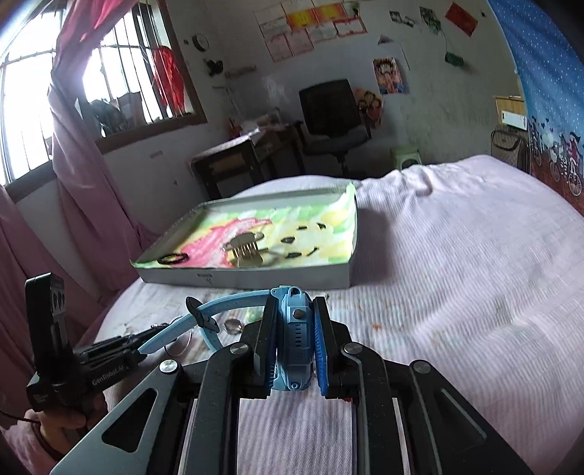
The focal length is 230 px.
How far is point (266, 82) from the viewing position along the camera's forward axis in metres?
1.856

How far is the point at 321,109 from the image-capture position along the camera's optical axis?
1719 mm

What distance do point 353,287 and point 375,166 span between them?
6.986 ft

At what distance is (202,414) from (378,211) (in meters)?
0.432

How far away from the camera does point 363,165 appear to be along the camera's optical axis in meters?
2.108

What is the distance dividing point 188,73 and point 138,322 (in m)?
1.680

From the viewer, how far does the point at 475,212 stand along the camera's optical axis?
0.973ft

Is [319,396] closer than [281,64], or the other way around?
[319,396]

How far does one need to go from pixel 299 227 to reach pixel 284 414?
0.301m

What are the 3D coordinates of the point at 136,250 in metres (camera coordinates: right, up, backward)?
(-0.561, -0.044, -0.693)

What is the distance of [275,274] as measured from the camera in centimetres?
25.3

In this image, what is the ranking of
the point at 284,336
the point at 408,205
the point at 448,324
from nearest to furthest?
the point at 284,336
the point at 448,324
the point at 408,205

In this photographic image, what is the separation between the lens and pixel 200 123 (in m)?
1.328

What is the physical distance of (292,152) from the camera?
85.44 inches

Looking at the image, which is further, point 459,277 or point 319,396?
point 459,277

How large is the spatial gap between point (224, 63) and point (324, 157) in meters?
1.414

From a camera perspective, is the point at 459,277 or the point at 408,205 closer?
the point at 459,277

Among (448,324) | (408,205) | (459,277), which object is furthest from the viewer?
(408,205)

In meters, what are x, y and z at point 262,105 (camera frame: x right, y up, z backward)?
(-0.287, 1.295, -1.976)

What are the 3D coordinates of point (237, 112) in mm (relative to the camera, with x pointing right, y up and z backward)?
(-492, 1137, -1827)

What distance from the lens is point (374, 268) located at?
0.886ft

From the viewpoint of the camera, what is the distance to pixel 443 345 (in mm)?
143

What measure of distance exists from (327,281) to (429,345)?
5.02 inches
